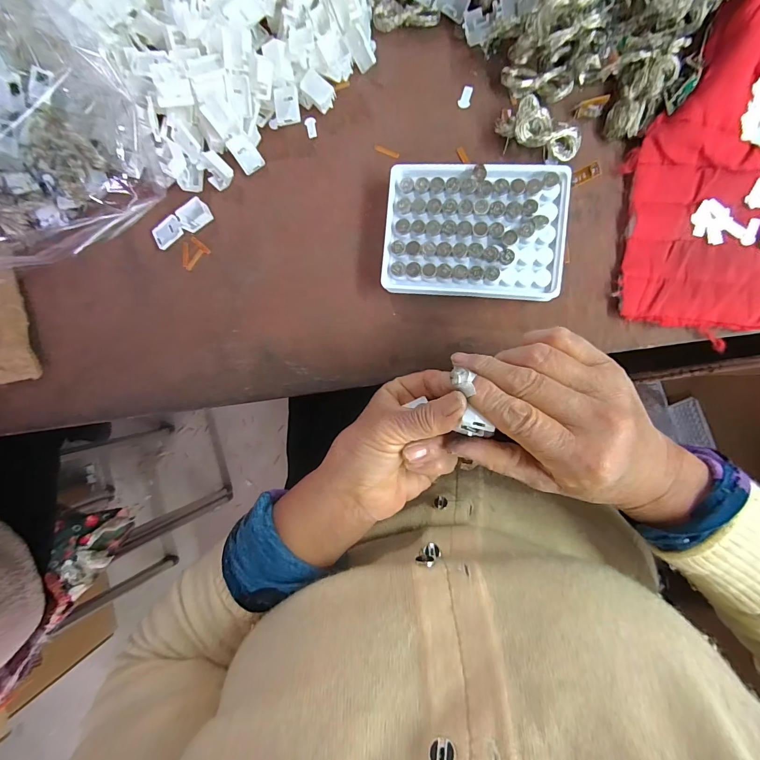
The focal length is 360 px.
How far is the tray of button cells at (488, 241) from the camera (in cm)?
27.9
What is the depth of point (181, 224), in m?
0.319
